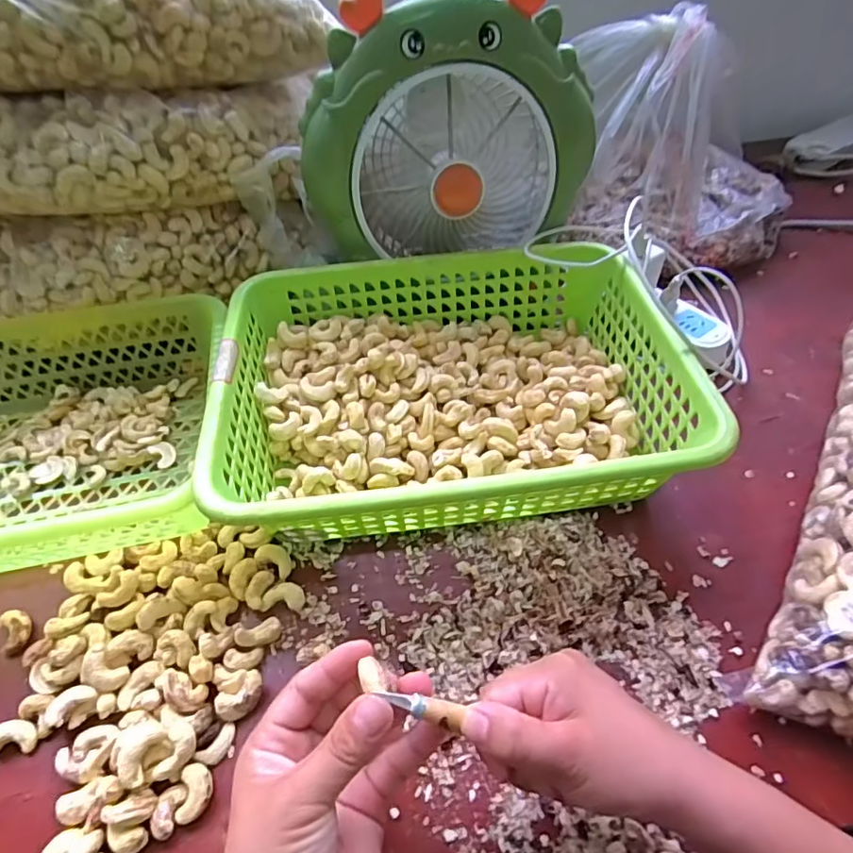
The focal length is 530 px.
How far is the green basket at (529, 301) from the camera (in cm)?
42.2
